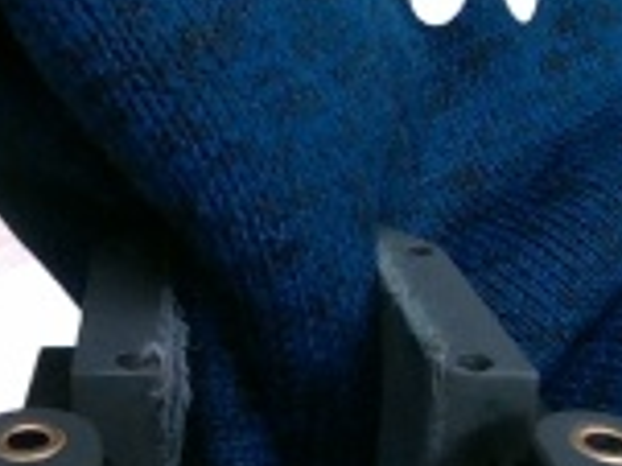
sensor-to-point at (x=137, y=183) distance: 3.3 inches
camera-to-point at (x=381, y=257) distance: 3.9 inches
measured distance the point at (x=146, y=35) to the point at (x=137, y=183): 0.6 inches
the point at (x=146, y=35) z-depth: 3.1 inches
